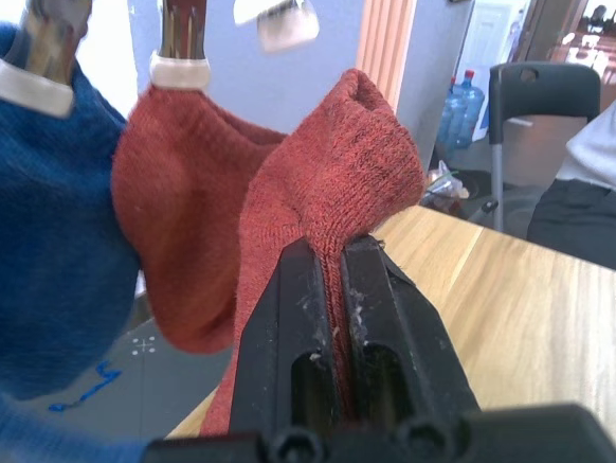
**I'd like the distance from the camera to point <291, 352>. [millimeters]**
64

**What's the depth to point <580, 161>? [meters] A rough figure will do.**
0.90

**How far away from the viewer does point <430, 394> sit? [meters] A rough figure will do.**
0.06

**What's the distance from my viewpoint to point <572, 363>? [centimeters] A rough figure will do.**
35

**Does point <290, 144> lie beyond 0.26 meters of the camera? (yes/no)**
No

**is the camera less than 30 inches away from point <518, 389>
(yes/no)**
Yes

